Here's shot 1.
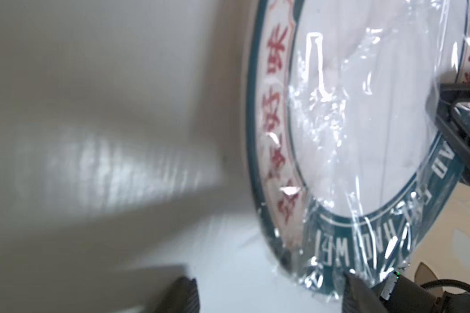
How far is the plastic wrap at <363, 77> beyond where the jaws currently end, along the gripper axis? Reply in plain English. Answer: In the gripper's forward direction, the gap from the tips to the plastic wrap at <363, 77> measures 5cm.
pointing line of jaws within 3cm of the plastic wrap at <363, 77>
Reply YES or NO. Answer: NO
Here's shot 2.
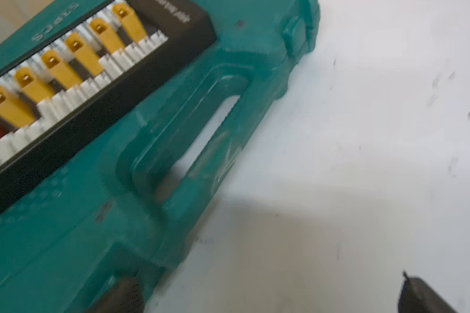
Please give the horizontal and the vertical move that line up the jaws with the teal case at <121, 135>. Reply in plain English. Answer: Pointing the fingers straight at the teal case at <121, 135> calls for a shift of 8cm left and 1cm up.
